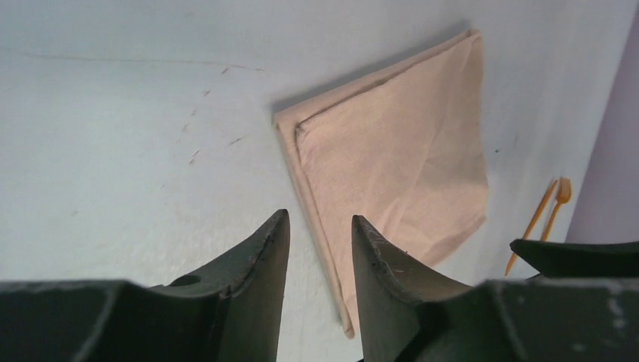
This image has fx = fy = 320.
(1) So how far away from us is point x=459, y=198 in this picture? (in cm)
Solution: About 41.0 cm from the camera.
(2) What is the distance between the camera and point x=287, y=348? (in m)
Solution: The depth is 0.311 m.
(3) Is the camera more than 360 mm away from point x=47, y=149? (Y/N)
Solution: N
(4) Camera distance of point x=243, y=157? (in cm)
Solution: I'd say 23.5 cm.
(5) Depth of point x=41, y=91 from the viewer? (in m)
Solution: I'd estimate 0.165 m.
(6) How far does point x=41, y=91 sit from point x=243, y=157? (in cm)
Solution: I'd say 11.5 cm.
